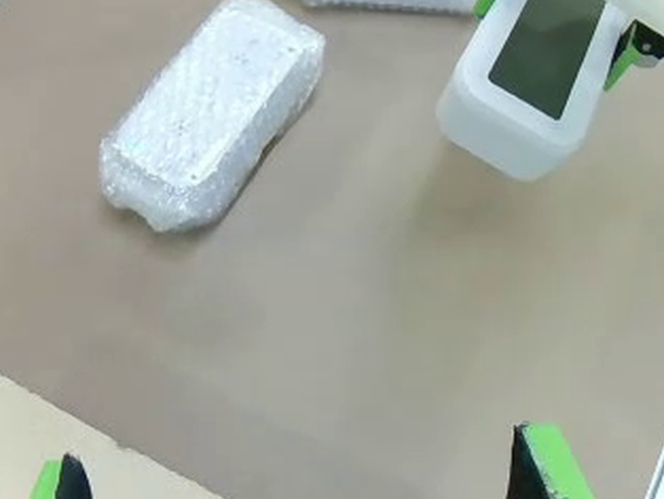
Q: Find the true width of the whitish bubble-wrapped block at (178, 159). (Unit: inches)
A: 3.3
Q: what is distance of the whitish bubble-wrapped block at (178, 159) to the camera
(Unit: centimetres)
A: 46.9
